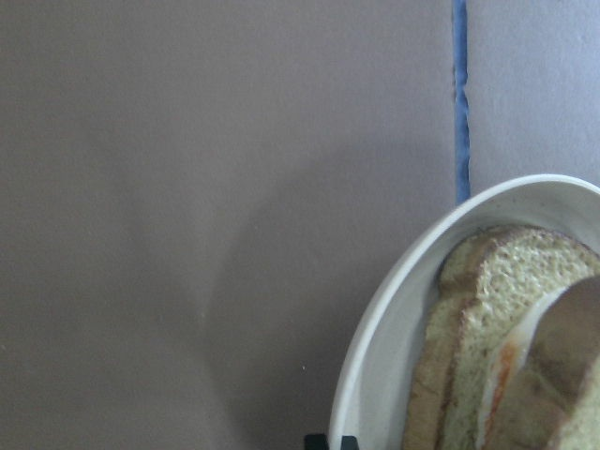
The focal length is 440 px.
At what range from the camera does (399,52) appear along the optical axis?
0.245 meters

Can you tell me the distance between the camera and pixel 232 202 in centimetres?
20.8

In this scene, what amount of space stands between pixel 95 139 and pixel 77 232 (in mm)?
40

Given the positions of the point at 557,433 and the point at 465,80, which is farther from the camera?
the point at 465,80

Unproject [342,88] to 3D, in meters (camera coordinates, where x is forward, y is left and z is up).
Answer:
(0.230, -0.022, 0.073)

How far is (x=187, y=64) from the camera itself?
198 millimetres

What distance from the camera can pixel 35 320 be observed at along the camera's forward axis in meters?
0.176

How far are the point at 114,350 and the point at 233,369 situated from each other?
0.055 m

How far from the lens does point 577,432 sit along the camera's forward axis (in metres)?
0.143

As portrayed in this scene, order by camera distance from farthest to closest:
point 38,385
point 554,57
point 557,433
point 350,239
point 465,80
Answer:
point 554,57, point 465,80, point 350,239, point 38,385, point 557,433

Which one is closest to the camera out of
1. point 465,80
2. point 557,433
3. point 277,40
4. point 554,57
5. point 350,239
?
point 557,433

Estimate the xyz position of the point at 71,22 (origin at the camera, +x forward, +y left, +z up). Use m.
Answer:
(0.178, 0.094, 0.084)

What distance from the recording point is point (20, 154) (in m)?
0.172

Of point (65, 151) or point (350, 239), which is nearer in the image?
point (65, 151)

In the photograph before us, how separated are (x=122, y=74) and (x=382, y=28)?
0.458 ft

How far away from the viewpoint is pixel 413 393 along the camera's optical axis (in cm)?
17.3

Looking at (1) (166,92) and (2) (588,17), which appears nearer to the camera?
(1) (166,92)

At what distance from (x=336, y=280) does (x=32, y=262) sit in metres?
0.140

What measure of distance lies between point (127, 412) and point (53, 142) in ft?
0.393

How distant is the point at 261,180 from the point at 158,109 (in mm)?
56

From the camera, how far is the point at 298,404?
0.737 feet

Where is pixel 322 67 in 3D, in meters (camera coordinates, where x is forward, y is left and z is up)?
(0.225, -0.012, 0.083)

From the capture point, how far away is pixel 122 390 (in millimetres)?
190
